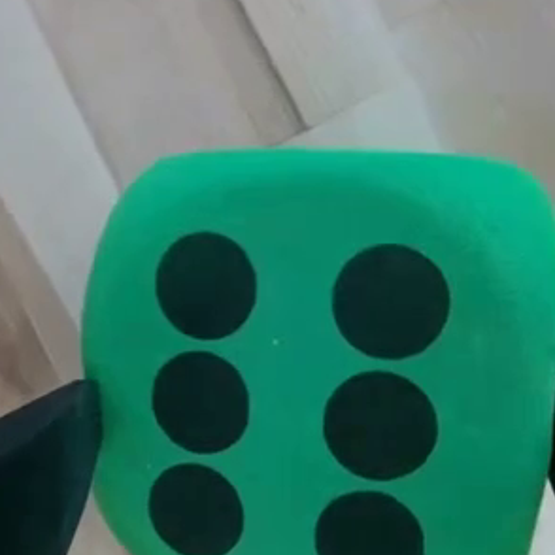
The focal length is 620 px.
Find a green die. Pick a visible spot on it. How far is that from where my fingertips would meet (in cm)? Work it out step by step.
Where the fingertips would meet: at (331, 415), depth ≈ 10.9 cm
Green die: at (323, 312), depth ≈ 9.3 cm
Ahead = object depth - fingertip depth = 9.3 - 10.9 = -1.6 cm
Right of the fingertips ≈ -0.3 cm
Down from the fingertips ≈ -1.8 cm
Distance = sqrt(ahead^2 + right^2 + down^2) = sqrt((-1.6)^2 + (-0.3)^2 + (-1.8)^2) = 2.4 cm
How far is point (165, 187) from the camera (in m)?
0.095
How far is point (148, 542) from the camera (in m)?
0.104
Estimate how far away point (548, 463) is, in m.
0.100
